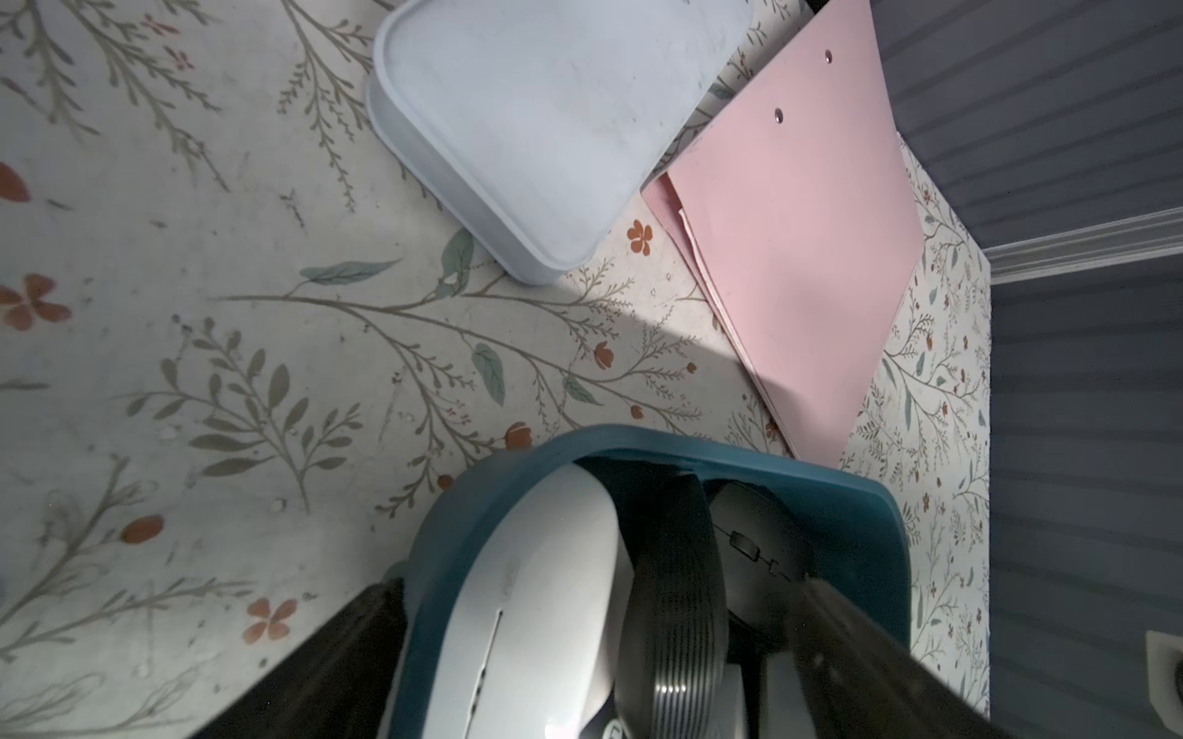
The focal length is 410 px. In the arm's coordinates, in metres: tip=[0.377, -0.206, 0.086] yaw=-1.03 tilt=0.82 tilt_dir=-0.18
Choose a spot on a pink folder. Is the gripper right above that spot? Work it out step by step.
Pink folder: pixel (782, 204)
Spot straight below the gripper: (543, 574)
Offset right in the image ≈ 0.176 m
Offset up in the image ≈ 0.160 m
Image right, in the arm's axes = (cos(yaw), sin(yaw)) = (cos(-1.03), sin(-1.03)) = (0.515, -0.857)
Image up, in the arm's axes = (-sin(yaw), cos(yaw)) = (0.857, 0.515)
Move = offset right * image right + offset up * image up = 0.176 * (0.515, -0.857) + 0.160 * (0.857, 0.515) = (0.228, -0.068) m
Goal = tip + move = (0.377, -0.206) + (0.228, -0.068) = (0.605, -0.274) m
Length of the move = sqrt(0.228^2 + (-0.068)^2) = 0.238 m
Lined up (within 0.02 m)? 0.238 >= 0.02, so no
